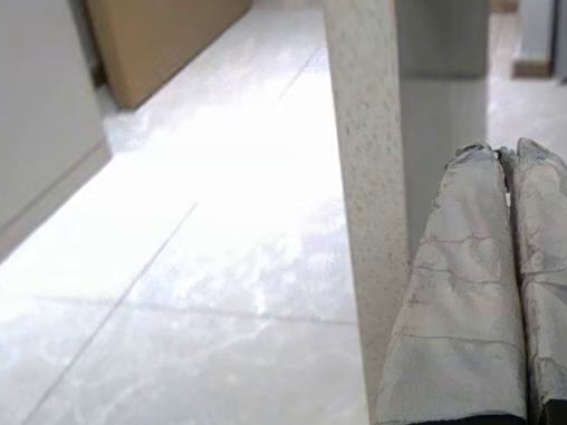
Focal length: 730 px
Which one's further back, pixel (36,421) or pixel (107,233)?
Pixel (107,233), I'd say.
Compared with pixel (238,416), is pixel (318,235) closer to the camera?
No
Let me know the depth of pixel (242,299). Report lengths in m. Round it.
Maybe 1.5 meters.
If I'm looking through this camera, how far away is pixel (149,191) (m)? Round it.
Close to 1.9 meters.
